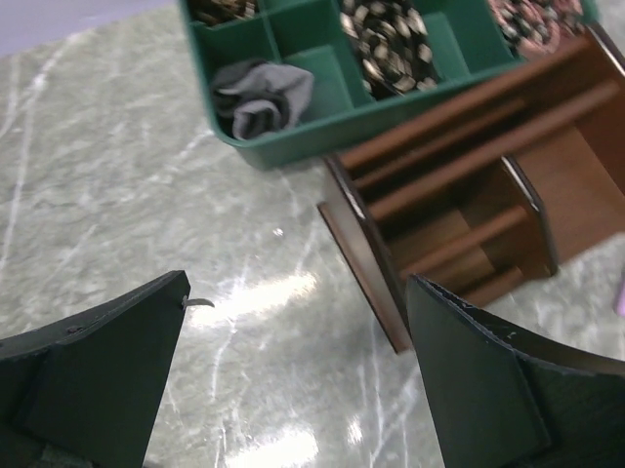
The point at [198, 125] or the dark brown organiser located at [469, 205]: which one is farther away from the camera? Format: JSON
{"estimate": "point at [198, 125]"}

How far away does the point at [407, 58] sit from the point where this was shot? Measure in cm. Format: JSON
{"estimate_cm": 32.4}

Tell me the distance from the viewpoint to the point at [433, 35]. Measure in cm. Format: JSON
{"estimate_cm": 37.8}

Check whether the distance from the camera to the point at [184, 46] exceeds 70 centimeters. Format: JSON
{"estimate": false}

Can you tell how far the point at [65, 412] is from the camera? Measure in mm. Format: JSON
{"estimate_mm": 77}

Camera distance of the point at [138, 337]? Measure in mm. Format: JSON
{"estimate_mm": 108}

